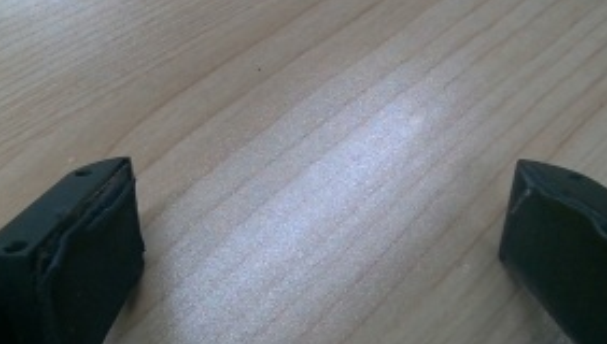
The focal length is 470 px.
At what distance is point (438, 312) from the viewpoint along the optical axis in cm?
10.0

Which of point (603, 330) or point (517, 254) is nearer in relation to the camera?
point (603, 330)

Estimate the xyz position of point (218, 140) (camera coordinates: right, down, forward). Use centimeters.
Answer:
(-2.1, -0.8, 11.6)

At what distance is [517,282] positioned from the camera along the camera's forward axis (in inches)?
4.09

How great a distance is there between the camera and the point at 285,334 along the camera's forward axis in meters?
0.096

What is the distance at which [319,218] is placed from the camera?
0.108 meters

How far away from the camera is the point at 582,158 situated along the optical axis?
119 mm

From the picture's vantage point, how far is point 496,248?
10.7cm

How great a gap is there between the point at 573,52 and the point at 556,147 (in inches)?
1.31

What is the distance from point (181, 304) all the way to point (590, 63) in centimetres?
12.6

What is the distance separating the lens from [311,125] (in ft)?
0.392

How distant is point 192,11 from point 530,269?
0.365 ft

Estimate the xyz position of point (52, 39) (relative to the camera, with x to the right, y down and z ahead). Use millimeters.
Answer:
(-69, -37, 128)

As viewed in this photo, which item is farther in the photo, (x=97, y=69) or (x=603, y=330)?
(x=97, y=69)

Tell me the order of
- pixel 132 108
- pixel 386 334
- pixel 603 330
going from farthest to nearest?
pixel 132 108 > pixel 386 334 > pixel 603 330

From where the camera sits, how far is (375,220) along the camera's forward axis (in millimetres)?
109

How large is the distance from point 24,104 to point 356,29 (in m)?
0.091

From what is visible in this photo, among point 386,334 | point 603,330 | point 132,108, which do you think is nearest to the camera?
point 603,330

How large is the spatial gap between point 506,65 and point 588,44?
0.027 metres

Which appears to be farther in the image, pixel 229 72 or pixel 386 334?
pixel 229 72

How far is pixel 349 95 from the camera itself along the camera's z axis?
4.89 inches

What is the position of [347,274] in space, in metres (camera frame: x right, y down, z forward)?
(0.010, 0.023, 0.103)
